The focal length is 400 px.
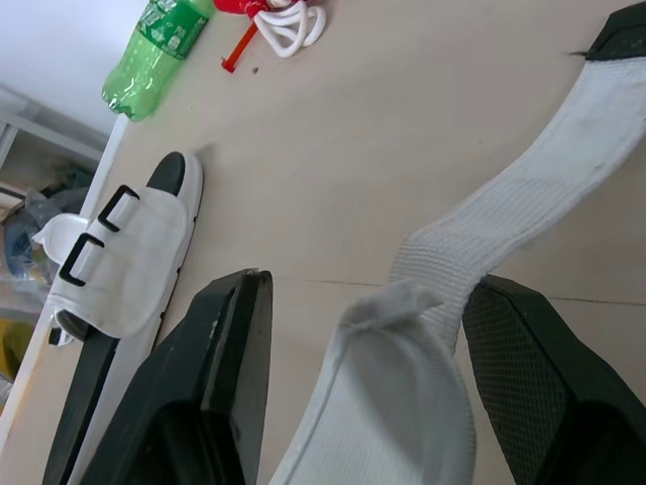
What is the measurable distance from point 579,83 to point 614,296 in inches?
2.92

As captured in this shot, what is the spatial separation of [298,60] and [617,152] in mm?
244

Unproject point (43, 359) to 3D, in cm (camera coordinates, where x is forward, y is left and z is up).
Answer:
(57.4, 40.5, -16.5)

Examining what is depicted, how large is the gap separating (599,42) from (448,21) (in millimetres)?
83

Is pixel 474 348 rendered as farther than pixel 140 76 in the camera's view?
No

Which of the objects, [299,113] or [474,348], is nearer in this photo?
[474,348]

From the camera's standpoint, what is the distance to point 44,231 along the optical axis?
40.2 cm

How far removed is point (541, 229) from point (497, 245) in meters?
0.018

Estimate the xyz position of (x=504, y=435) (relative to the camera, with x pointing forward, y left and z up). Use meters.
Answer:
(0.074, -0.034, -0.036)

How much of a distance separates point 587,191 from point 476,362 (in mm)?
59

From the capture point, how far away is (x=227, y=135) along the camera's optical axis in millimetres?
353

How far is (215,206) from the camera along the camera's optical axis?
31.9 centimetres

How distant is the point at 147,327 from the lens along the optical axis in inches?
11.67

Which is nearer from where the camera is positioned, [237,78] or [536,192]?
[536,192]

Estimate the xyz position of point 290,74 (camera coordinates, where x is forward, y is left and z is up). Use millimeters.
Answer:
(302, 25, 130)

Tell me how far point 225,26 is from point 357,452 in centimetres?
51.5

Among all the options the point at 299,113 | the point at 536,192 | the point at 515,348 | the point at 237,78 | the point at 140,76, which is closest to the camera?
the point at 515,348

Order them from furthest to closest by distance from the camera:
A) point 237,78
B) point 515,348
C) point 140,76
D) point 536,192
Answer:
1. point 140,76
2. point 237,78
3. point 536,192
4. point 515,348

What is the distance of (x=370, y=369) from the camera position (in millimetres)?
83

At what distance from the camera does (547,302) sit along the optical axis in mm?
75

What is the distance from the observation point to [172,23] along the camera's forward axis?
0.502 metres

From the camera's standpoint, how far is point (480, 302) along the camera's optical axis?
8.6 cm

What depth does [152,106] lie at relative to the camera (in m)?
0.576
